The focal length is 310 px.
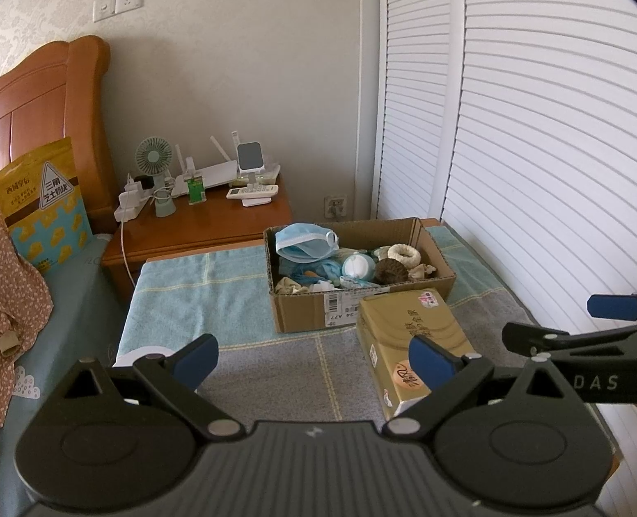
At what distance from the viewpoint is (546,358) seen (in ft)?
0.232

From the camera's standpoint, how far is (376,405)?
0.279m

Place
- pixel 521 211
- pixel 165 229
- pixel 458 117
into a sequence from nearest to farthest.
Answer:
pixel 521 211 < pixel 458 117 < pixel 165 229

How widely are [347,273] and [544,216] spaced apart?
0.291 m

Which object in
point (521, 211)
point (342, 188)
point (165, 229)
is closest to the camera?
point (521, 211)

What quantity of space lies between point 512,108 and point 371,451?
0.484 meters

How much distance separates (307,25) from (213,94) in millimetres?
362

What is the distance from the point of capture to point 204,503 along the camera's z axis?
0.110 feet

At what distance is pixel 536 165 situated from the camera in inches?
13.01

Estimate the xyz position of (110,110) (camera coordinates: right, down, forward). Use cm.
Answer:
(-65.3, -47.5, 71.2)

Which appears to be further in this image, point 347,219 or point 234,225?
point 347,219

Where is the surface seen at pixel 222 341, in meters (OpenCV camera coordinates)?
(-0.116, 0.100, 0.347)

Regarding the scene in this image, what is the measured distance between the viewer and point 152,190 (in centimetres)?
80.0

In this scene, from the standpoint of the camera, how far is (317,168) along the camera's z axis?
101.9 centimetres

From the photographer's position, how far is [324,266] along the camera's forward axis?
1.298ft

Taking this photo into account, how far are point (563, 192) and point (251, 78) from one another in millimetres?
856

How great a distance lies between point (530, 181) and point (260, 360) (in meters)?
0.432

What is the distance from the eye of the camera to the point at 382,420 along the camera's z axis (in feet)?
0.867

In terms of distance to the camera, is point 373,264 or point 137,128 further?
point 137,128

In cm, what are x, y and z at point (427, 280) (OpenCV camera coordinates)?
(12.6, 2.5, 33.5)

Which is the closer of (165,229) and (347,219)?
(165,229)

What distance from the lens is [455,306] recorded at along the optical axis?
1.261 feet

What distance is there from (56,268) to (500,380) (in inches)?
34.55
